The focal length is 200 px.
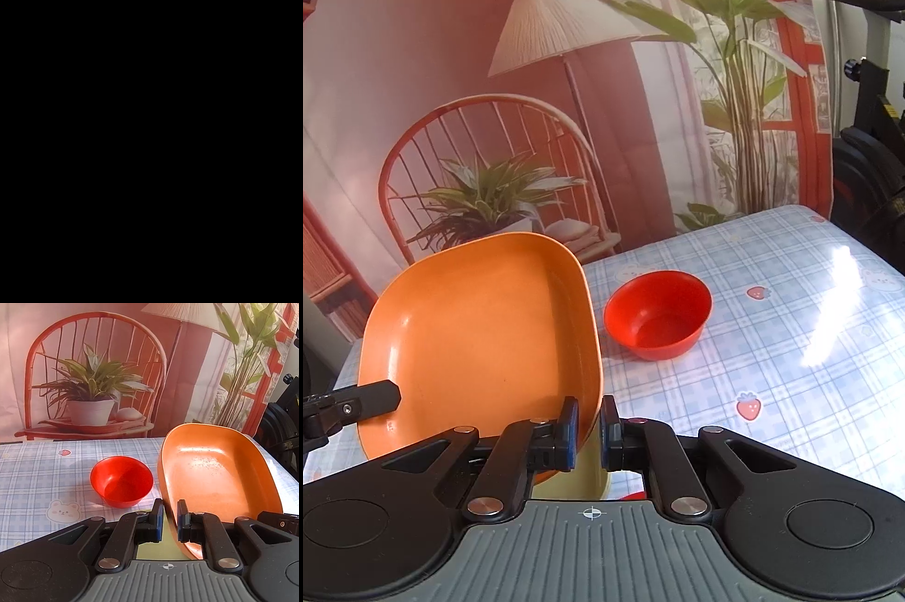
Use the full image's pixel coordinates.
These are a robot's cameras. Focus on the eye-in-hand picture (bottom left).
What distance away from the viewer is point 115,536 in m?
0.077

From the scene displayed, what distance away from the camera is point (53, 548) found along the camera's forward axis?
6.5 centimetres

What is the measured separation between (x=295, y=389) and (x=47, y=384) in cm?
96.1

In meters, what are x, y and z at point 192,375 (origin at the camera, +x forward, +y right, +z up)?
(0.605, 0.134, 0.246)

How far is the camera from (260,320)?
0.501m

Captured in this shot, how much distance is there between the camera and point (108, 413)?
0.608 m

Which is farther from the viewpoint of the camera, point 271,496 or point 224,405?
point 224,405

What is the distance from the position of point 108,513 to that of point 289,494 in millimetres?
482

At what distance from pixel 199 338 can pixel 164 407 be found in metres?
0.258

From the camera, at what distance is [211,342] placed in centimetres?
53.4

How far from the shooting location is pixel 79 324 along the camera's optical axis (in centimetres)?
40.8

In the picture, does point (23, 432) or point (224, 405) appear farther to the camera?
point (224, 405)

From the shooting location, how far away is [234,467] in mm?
223

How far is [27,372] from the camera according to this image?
0.444 meters

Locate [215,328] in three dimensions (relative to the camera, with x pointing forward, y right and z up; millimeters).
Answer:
(502, 188, 374)

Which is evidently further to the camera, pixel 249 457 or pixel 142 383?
pixel 142 383

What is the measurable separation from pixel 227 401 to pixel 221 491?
59.5 centimetres
